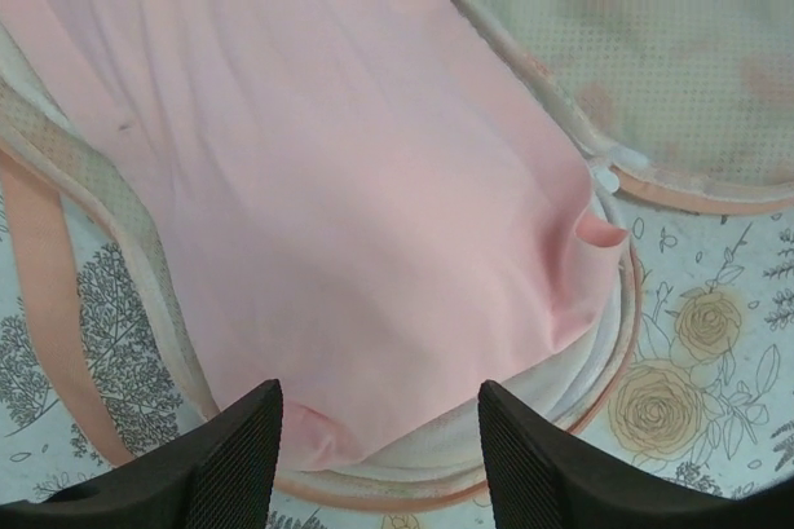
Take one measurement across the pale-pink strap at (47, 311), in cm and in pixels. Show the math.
True size ≈ 2.3 cm
Edges: (25, 318), (79, 302)
Size in the image = √((79 − 25)² + (318 − 302)²) = 56 px
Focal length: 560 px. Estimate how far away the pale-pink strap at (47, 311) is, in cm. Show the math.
Distance from the camera = focal length × true size ÷ size in the image = 560 × 2.3 ÷ 56 = 23.0 cm
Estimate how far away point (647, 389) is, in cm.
22.8
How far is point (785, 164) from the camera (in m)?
0.226
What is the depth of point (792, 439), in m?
0.226
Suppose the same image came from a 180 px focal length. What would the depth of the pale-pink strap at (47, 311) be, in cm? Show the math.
Distance from the camera = focal length × true size ÷ size in the image = 180 × 2.3 ÷ 56 = 7.4 cm
